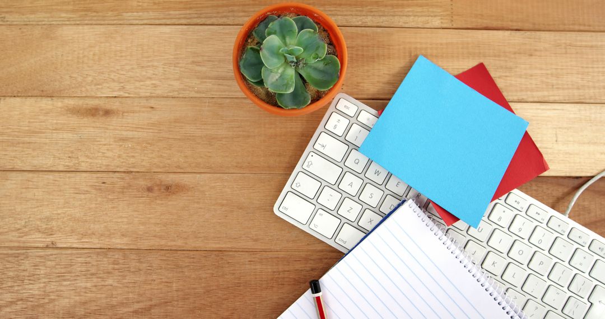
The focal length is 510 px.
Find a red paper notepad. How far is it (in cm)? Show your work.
Pixel: (523, 153)
Edges: (482, 63), (511, 189)
Apparent size = √((511 − 482)² + (189 − 63)²) = 129 px
True size ≈ 10.4 cm
Depth = focal length × true size ÷ apparent size = 510 × 10.4 ÷ 129 = 41.1 cm
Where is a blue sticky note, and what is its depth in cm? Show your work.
Pixel: (445, 140)
Edges: (394, 94), (496, 187)
Apparent size = √((496 − 394)² + (187 − 94)²) = 138 px
True size ≈ 11.0 cm
Depth = focal length × true size ÷ apparent size = 510 × 11.0 ÷ 138 = 40.7 cm
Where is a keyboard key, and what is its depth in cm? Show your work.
Pixel: (322, 168)
Edges: (305, 159), (338, 176)
Apparent size = √((338 − 305)² + (176 − 159)²) = 37 px
True size ≈ 2.9 cm
Depth = focal length × true size ÷ apparent size = 510 × 2.9 ÷ 37 = 40.0 cm
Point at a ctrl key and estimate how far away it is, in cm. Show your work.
Pixel: (296, 207)
Edges: (283, 200), (310, 215)
Apparent size = √((310 − 283)² + (215 − 200)²) = 31 px
True size ≈ 2.5 cm
Depth = focal length × true size ÷ apparent size = 510 × 2.5 ÷ 31 = 41.1 cm
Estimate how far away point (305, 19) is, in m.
0.358
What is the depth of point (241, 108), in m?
0.423
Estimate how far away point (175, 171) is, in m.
0.419
